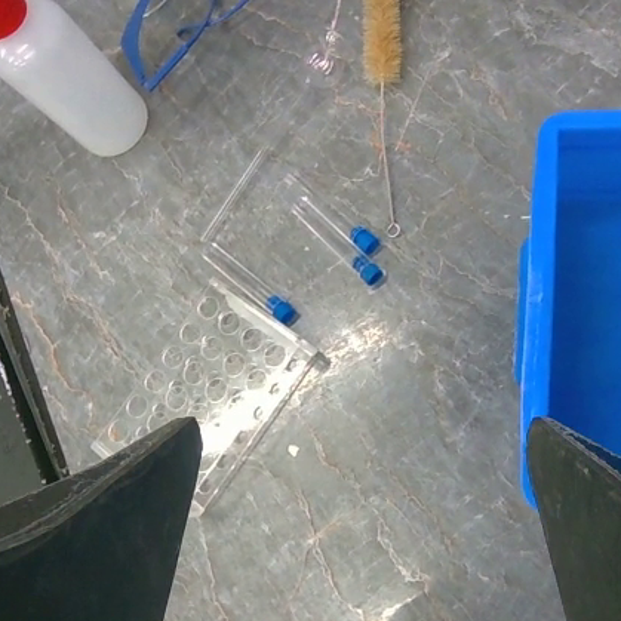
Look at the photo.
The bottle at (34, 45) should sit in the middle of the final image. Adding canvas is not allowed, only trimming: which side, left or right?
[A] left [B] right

[B] right

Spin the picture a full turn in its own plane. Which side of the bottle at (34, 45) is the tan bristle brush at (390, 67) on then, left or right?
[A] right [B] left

[A] right

